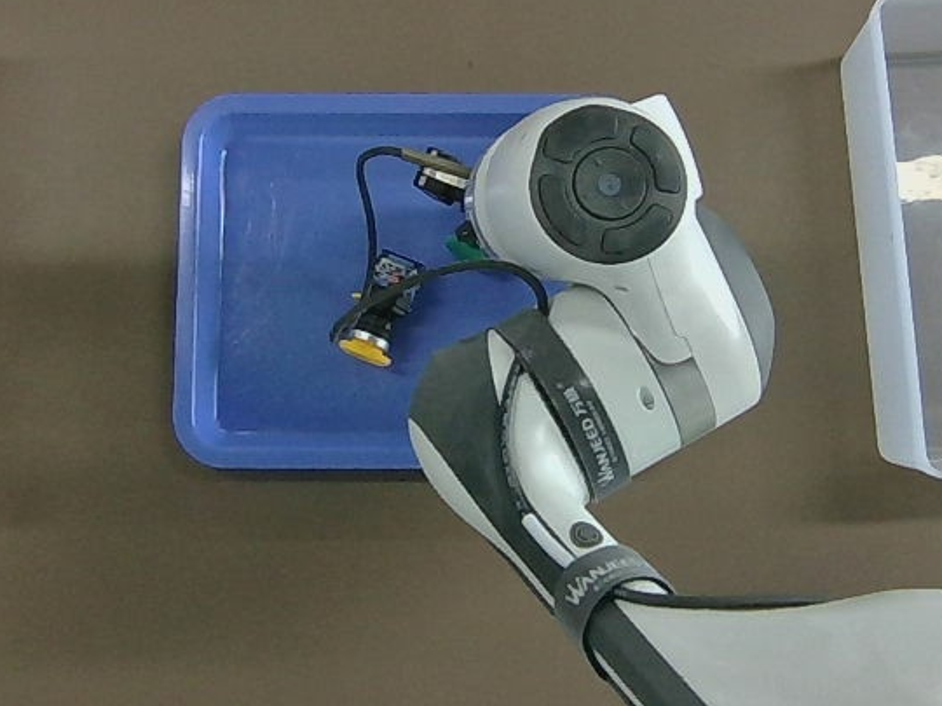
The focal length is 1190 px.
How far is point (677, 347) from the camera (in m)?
0.552
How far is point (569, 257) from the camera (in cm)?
52.5
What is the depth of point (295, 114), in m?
0.880
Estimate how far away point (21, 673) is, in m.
0.838
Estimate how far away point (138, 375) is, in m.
0.866
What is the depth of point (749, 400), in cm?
58.2
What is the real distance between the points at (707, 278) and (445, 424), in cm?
13.9
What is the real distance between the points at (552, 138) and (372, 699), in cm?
48.8
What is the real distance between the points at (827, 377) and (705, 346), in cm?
36.2
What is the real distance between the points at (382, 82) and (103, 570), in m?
0.408
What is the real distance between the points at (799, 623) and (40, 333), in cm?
61.2
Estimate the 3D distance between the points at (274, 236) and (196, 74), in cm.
13.8
